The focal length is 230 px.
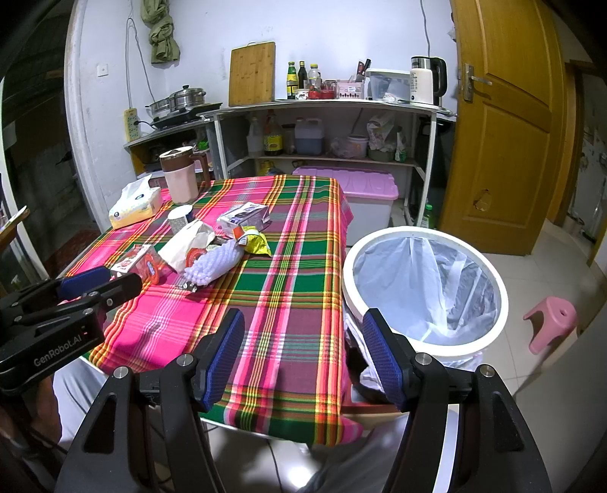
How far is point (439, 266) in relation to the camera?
1.191ft

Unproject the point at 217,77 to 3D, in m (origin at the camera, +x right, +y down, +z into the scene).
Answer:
(-0.568, -1.200, 1.167)

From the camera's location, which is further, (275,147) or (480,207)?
(275,147)

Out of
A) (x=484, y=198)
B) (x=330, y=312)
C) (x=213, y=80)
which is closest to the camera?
(x=330, y=312)

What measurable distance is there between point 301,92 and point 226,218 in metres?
0.982

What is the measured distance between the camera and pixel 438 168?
1.050 metres

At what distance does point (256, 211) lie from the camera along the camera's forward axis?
37.7cm

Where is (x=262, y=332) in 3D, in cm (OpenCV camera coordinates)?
(-4.1, 8.1, 23.5)

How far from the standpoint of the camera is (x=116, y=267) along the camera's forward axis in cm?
27.8

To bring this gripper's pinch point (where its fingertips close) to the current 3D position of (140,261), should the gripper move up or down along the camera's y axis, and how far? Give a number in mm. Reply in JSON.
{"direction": "up", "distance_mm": 27}

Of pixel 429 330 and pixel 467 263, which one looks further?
pixel 429 330

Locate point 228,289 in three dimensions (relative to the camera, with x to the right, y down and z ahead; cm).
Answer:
(-9.4, 4.4, 28.8)

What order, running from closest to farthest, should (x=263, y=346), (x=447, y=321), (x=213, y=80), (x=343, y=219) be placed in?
(x=263, y=346) < (x=447, y=321) < (x=343, y=219) < (x=213, y=80)

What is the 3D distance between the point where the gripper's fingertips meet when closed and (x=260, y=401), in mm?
108

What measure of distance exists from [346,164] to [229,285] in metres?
1.164

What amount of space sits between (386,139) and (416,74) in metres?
0.462

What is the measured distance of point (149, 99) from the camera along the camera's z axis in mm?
1125

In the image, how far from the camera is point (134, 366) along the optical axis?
0.189 metres

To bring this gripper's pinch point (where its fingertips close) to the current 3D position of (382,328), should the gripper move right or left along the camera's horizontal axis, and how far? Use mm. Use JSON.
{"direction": "right", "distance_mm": 34}

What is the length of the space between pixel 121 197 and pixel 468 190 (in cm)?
137.6

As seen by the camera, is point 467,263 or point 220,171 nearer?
point 467,263

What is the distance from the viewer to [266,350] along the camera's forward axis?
0.217m

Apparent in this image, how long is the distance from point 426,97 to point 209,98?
1.344 m

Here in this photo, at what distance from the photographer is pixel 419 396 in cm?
5.8

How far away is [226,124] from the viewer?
1.048m

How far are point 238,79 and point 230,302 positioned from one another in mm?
1480

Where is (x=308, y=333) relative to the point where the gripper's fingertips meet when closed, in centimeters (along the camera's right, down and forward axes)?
(0.5, 4.4, 10.2)
